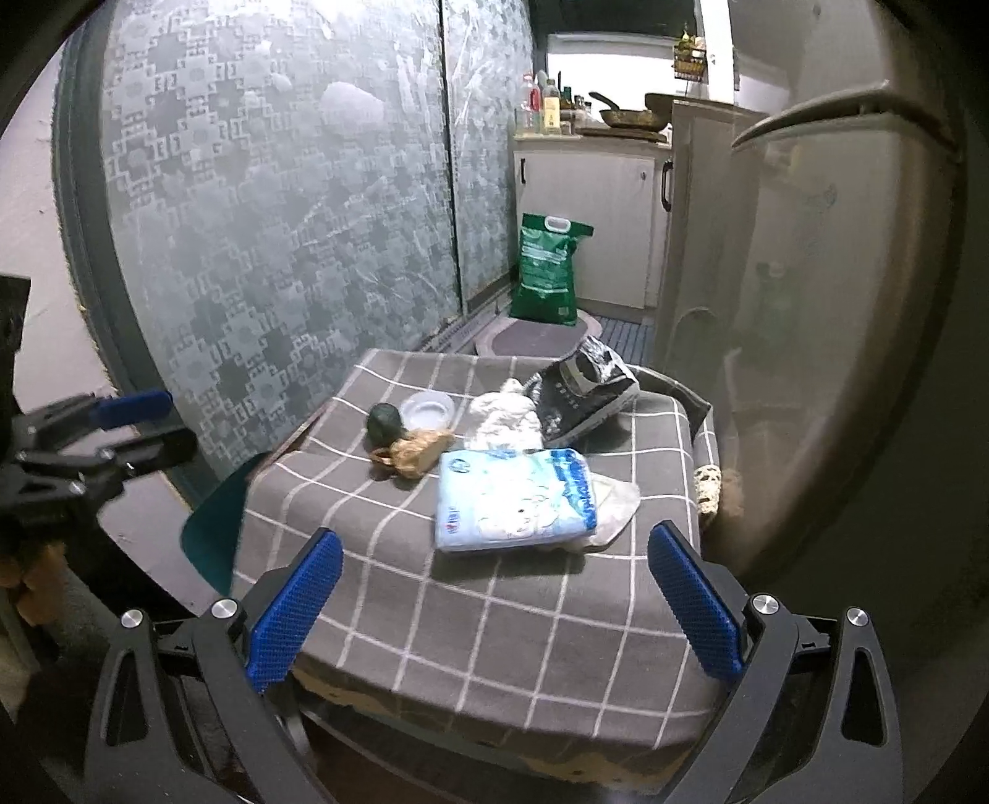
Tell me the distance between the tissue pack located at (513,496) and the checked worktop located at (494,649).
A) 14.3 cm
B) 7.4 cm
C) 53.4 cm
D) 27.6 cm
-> B
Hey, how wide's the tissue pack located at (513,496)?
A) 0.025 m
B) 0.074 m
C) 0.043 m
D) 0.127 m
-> B
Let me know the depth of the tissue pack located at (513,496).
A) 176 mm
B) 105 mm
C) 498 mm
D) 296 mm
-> A
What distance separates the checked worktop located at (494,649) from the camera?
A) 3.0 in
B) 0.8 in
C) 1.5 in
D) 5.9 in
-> D
